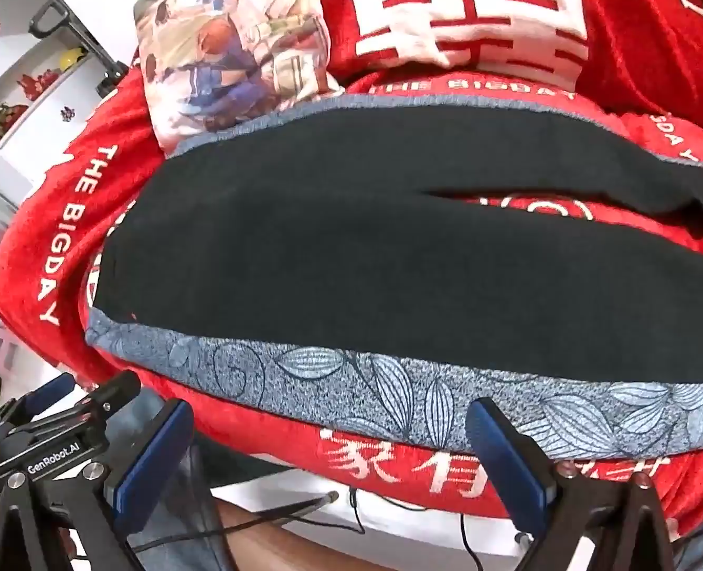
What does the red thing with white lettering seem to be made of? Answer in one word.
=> Fabric
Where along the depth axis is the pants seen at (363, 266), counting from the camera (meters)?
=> 0.211
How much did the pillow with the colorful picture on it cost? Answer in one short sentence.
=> I can't tell its price from the photo.
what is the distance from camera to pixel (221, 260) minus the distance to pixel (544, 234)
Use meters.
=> 0.070
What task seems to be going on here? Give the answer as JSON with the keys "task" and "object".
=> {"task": "handling or folding clothing", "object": "black pants with a gray leaf-patterned lining"}
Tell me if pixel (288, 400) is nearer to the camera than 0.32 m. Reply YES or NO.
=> YES
